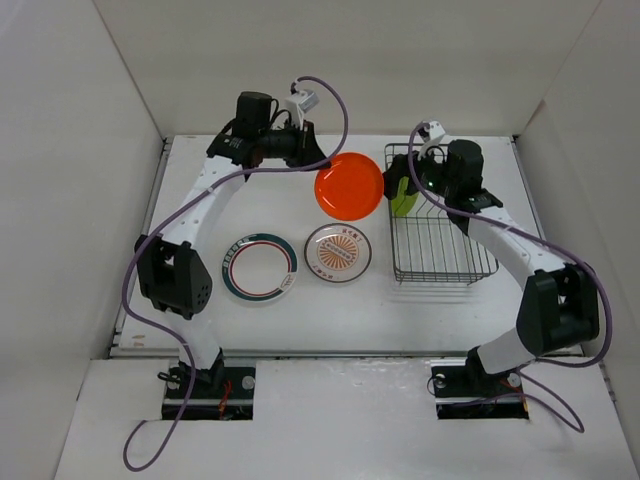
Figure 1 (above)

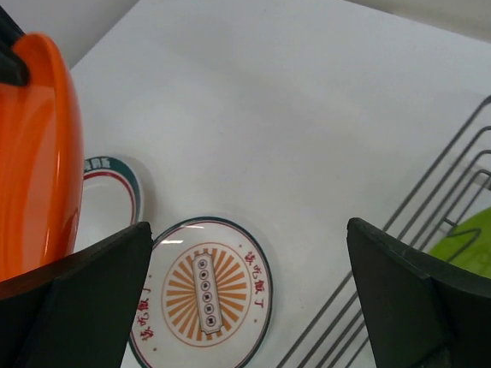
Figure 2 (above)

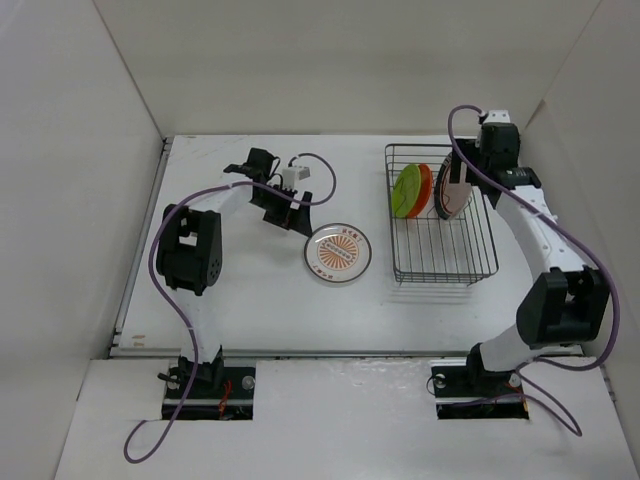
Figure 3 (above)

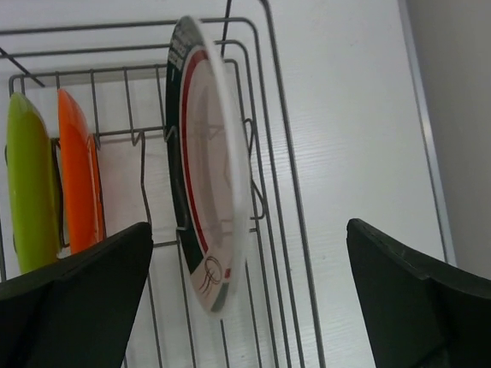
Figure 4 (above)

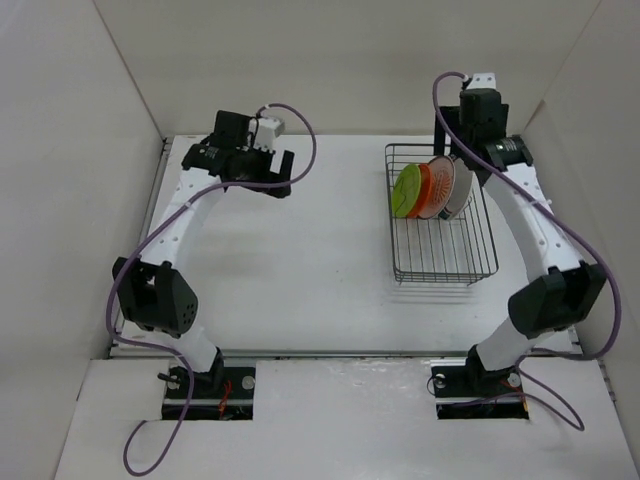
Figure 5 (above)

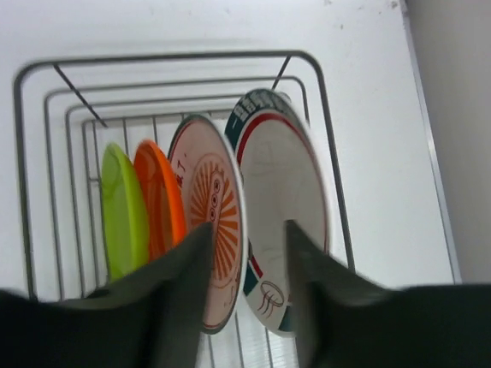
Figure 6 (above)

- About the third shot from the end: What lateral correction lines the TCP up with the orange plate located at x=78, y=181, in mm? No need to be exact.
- left 100 millimeters
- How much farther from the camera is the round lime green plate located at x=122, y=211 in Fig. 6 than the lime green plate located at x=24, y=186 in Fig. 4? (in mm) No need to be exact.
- 57 millimeters
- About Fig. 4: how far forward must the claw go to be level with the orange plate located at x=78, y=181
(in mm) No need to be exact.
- about 45 millimeters
